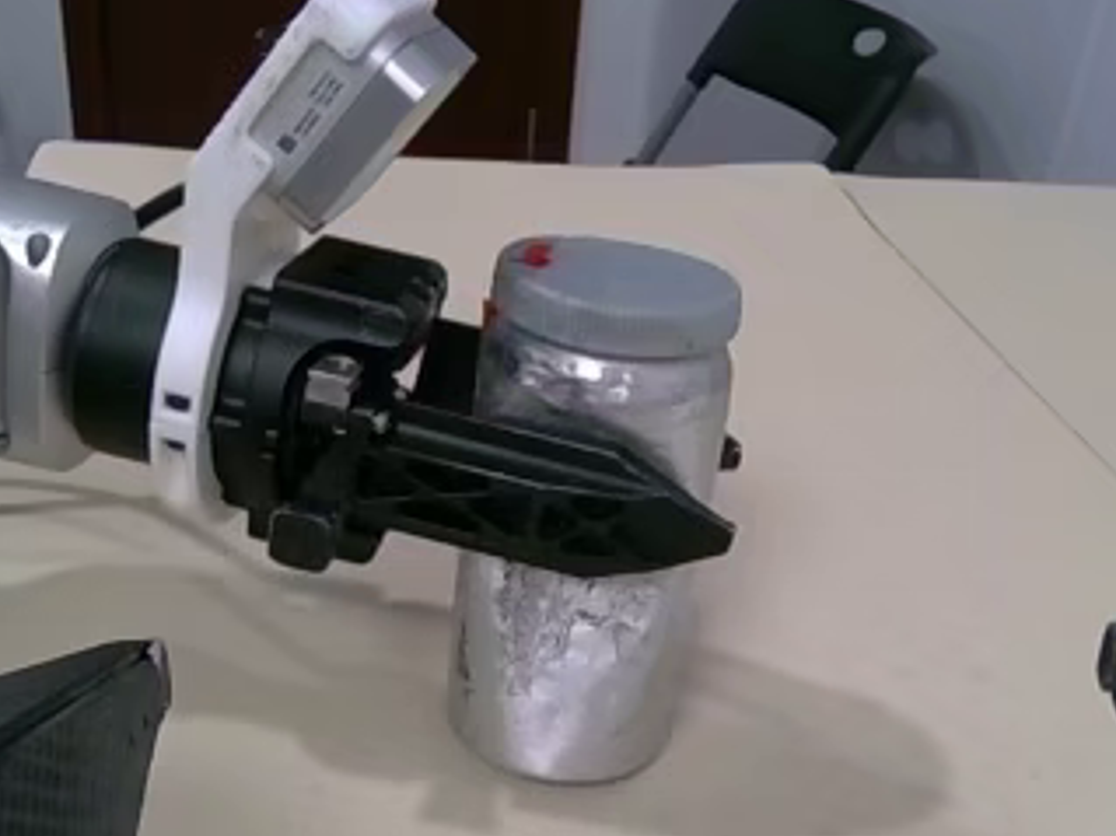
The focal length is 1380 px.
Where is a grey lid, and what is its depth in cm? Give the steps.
Location: (578, 292)
Edge pixels: (494, 282), (740, 313)
Size in pixels = √((740 - 494)² + (313 - 282)²) = 248 px
True size ≈ 4.7 cm
Distance = focal length × true size / size in pixels = 1380 × 4.7 / 248 = 26.2 cm
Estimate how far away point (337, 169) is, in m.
0.267
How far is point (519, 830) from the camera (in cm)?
28.8
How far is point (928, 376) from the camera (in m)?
0.501
